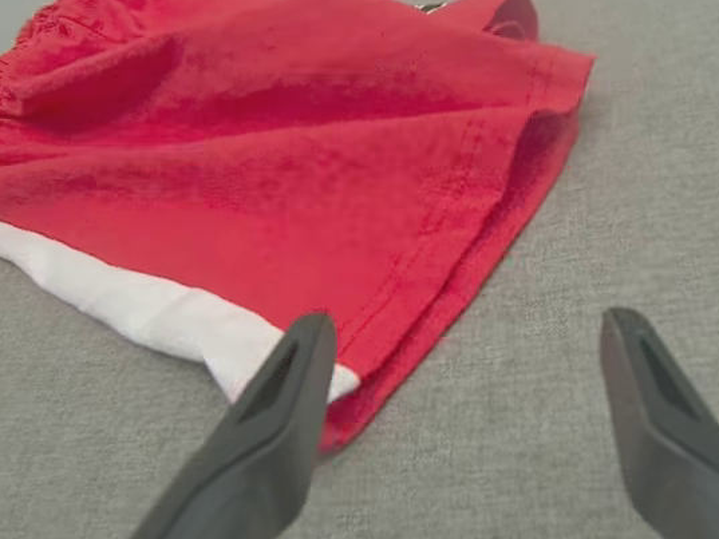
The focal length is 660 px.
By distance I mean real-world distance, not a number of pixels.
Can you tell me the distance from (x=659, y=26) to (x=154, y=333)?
7.89 inches

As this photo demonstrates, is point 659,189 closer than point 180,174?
Yes

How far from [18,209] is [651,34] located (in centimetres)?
26.2

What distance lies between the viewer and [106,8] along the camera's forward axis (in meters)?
0.346

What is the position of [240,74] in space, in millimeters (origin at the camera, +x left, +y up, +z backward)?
(41, 69, -245)

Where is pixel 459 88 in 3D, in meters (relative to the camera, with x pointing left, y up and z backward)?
(-0.031, 0.056, -0.202)

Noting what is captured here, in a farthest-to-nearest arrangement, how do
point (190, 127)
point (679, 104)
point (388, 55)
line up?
1. point (190, 127)
2. point (388, 55)
3. point (679, 104)

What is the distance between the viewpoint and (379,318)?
0.566 feet

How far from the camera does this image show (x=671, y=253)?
153 mm

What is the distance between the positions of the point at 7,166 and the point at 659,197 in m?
0.276

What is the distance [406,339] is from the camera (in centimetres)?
16.8

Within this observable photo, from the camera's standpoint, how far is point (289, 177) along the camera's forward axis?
219mm

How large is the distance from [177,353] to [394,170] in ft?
0.269

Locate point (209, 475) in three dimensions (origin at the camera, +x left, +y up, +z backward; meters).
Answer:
(0.016, -0.023, -0.077)

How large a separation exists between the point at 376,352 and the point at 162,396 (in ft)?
0.219

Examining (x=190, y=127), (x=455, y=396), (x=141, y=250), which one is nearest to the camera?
(x=455, y=396)

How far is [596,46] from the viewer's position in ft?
0.762

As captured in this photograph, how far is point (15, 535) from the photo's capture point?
18.7 centimetres

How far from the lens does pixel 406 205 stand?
193 millimetres

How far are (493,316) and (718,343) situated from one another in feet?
0.174

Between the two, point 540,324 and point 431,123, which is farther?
point 431,123

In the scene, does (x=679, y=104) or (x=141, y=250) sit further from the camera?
(x=141, y=250)

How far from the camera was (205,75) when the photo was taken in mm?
254
